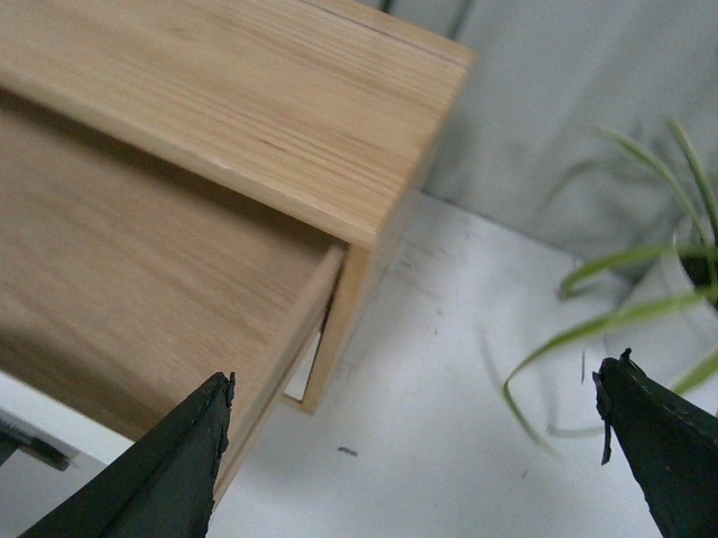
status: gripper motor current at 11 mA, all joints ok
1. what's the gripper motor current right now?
the gripper motor current is 11 mA.
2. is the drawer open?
yes, the drawer is pulled open.
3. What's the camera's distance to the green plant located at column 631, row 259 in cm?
39.0
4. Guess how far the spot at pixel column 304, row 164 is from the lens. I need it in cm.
21.8
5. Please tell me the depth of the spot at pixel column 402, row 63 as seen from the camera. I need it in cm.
32.4
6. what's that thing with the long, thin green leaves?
it's a leafy plant in a white pot.
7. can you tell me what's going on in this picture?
a wooden box with an open drawer sits on a white surface, with a leafy plant in a white pot over on the right. there's a pale grey backdrop behind them, and two dark gripper fingers poke in from the bottom of the view.
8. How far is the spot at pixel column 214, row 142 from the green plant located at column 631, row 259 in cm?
35.9
